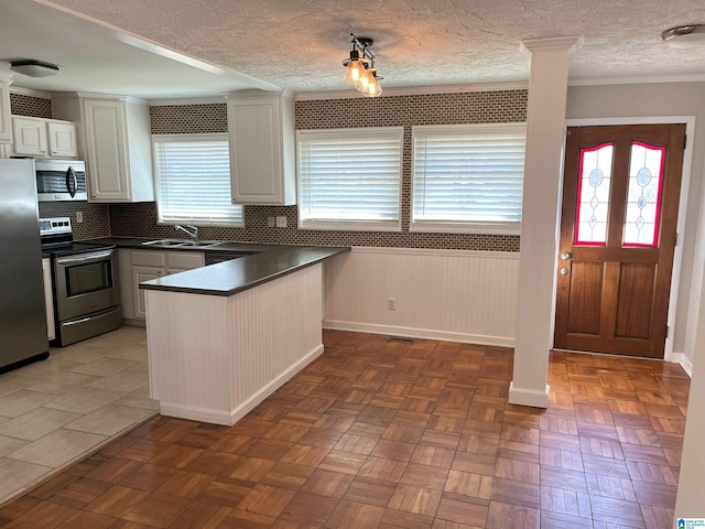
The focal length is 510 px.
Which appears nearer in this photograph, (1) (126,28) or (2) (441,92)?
(1) (126,28)

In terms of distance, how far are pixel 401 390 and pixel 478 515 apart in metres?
1.47

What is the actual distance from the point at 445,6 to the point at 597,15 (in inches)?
31.9

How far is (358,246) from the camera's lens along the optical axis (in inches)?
202

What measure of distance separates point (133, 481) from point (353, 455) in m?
1.14

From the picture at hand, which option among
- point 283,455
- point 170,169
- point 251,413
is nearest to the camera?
point 283,455

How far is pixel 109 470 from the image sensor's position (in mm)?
2672

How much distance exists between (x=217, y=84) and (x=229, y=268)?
1.85 meters

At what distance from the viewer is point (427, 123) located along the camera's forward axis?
188 inches

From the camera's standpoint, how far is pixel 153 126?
560 cm

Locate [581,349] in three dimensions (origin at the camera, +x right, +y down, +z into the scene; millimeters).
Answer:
(2087, 779, 4625)

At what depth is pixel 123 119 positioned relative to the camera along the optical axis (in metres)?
5.25

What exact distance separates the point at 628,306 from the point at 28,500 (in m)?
4.51

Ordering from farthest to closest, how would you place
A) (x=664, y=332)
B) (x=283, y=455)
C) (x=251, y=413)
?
1. (x=664, y=332)
2. (x=251, y=413)
3. (x=283, y=455)

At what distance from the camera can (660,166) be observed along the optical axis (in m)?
4.22

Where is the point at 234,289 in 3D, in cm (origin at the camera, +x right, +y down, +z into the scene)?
(-70, 15, 301)

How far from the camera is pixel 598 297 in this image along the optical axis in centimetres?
449

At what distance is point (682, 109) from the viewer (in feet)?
13.4

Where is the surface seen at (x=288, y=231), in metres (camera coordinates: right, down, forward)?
(-0.68, -0.34, 5.34)

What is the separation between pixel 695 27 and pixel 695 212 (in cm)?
189

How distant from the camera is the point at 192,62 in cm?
361

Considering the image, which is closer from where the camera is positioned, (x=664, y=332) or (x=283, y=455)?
(x=283, y=455)

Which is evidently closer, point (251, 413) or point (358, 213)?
point (251, 413)
